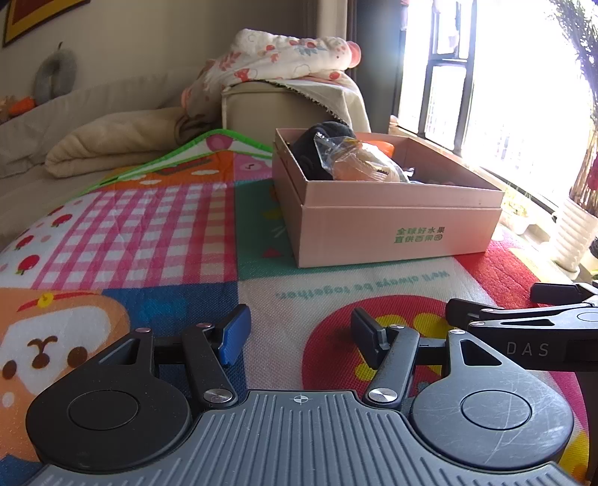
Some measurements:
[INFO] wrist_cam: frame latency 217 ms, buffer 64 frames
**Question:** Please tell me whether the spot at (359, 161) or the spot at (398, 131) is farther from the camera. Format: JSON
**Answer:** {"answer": "spot at (398, 131)"}

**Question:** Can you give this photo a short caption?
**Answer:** Open box on a colourful patterned mat

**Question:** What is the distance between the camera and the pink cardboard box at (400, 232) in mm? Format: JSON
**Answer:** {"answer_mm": 204}

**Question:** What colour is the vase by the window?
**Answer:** The vase is white.

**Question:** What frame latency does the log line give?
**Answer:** 217 ms

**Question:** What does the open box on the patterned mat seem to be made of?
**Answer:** It seems to be made of cardboard.

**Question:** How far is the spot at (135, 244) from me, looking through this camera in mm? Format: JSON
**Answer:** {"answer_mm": 222}

